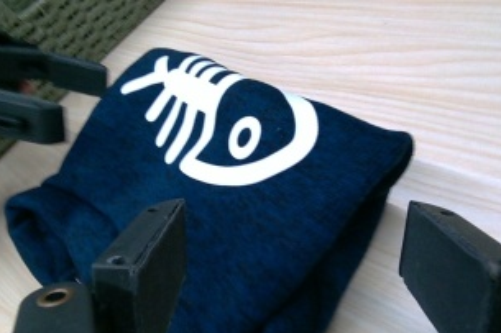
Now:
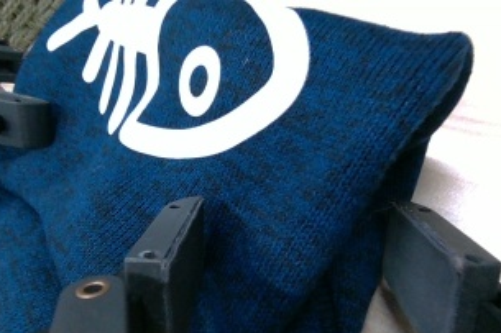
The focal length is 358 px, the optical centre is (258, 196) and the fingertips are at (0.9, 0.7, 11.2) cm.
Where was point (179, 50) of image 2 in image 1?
[232, 116]
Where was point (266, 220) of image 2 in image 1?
[281, 227]
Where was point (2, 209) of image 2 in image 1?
[77, 211]
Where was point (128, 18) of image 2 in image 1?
[193, 86]
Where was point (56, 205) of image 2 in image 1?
[127, 211]
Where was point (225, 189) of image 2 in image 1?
[252, 206]
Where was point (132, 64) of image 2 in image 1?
[191, 117]
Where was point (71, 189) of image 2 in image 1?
[136, 200]
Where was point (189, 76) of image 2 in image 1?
[238, 133]
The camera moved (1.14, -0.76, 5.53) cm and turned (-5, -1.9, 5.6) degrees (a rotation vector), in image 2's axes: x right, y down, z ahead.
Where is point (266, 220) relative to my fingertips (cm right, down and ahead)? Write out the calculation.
Match in image 1: (281, 227)
Lens distortion: small
With the camera's turn undone = (281, 227) rotated by (5, 1.9, -5.6) degrees = (294, 193)
Shift in x = 294 - 266 = 28 px
Pixels from centre = 294 - 258 = 36 px
Depth = (focal length * move right - pixels from centre * move ahead) / shift = (358 * 1.14 - 36 * 5.53) / 28 = (408.12 - 199.08) / 28 = 209.04 / 28 = 7.5 cm
Right of the camera = (x - centre x) * depth / focal length = (266 - 258) * 7.5 / 358 = 0.2 cm
Down from the camera = (y - centre y) * depth / focal length = (220 - 196) * 7.5 / 358 = 0.5 cm
Offset = (right, down, depth) - fingertips = (0.2, 0.5, 7.5) - (0.9, 0.7, 11.2) = (-0.7, -0.2, -3.7) cm
Would closing now pinch that exact spot? maybe
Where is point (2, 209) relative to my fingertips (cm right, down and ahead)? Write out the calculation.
Match in image 1: (77, 211)
Lens distortion: small
With the camera's turn undone = (77, 211) rotated by (5, 1.9, -5.6) degrees = (93, 197)
Shift in x = 93 - 2 = 91 px
Pixels from centre = 93 - 258 = -165 px
Depth = (focal length * move right - pixels from centre * move ahead) / shift = (358 * 1.14 - (-165) * 5.53) / 91 = (408.12 - (-912.45)) / 91 = 1320.57 / 91 = 14.5 cm
Right of the camera = (x - centre x) * depth / focal length = (2 - 258) * 14.5 / 358 = -10.4 cm
Down from the camera = (y - centre y) * depth / focal length = (209 - 196) * 14.5 / 358 = 0.5 cm
Offset = (right, down, depth) - fingertips = (-10.4, 0.5, 14.5) - (0.9, 0.7, 11.2) = (-11.3, -0.2, 3.3) cm
Would closing now pinch that exact spot? no
